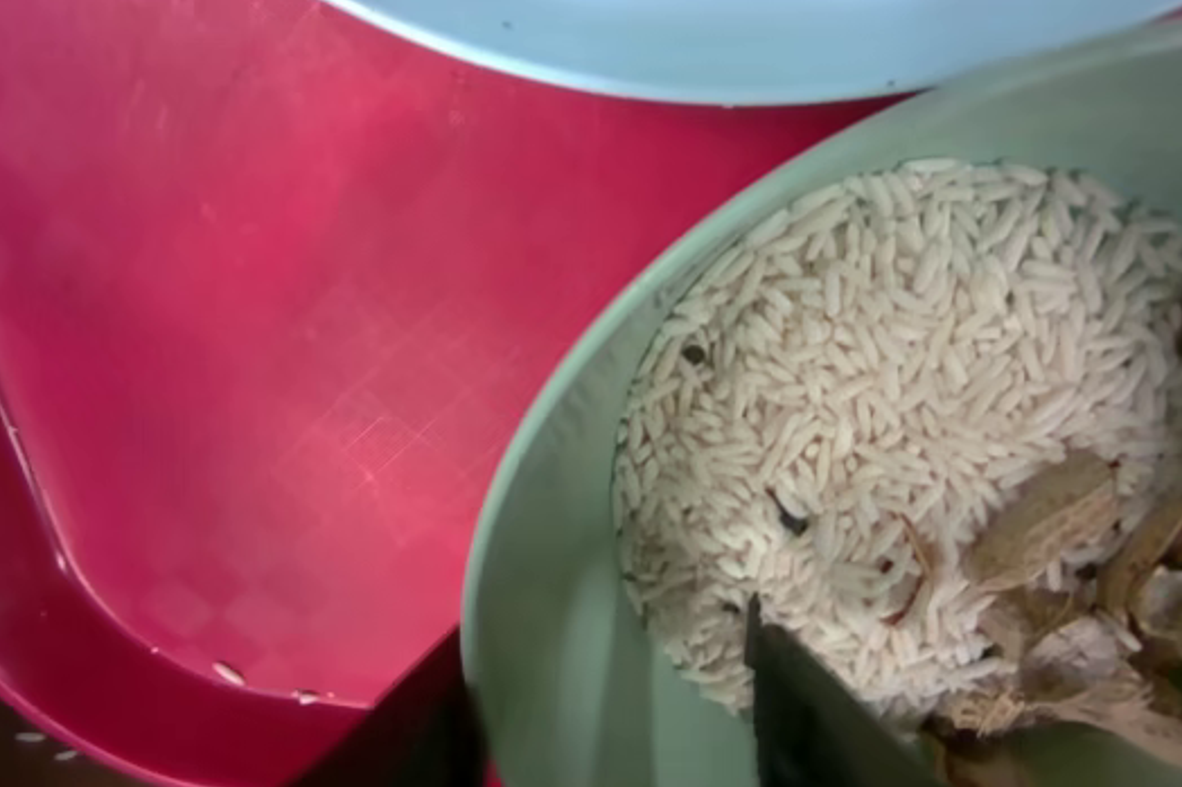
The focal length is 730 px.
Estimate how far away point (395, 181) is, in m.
0.10
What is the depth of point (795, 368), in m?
0.10
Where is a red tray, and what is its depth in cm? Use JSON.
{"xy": [298, 231], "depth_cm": 10.7}
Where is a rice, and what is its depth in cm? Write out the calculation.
Pixel: (930, 325)
Edges: (657, 640), (1157, 214)
Span in pixels = sqrt((1157 - 657)**2 + (640 - 214)**2) = 657 px
Physical span ~ 8.7 cm
Depth = focal length * physical span / span in pixels = 730 * 8.7 / 657 = 9.7 cm
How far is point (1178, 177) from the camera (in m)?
0.08
